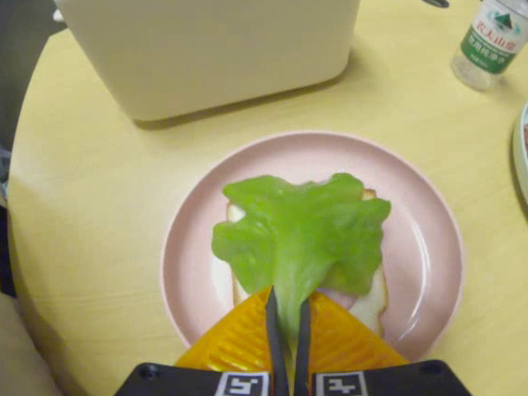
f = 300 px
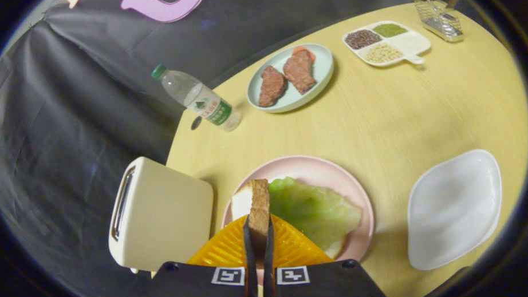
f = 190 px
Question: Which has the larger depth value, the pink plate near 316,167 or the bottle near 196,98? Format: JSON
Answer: {"estimate": "bottle"}

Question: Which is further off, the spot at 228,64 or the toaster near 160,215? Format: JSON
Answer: {"estimate": "spot at 228,64"}

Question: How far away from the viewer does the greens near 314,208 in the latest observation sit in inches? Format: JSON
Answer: {"estimate_in": 7.7}

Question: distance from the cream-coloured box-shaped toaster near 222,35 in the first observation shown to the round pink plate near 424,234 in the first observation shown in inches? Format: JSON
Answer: {"estimate_in": 8.3}

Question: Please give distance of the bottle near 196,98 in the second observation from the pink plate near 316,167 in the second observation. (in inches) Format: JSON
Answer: {"estimate_in": 10.4}

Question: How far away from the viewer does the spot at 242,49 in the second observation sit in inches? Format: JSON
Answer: {"estimate_in": 22.0}

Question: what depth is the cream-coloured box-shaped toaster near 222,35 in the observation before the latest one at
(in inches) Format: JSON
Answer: {"estimate_in": 6.9}

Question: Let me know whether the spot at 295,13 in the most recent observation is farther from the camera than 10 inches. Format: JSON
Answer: {"estimate": true}

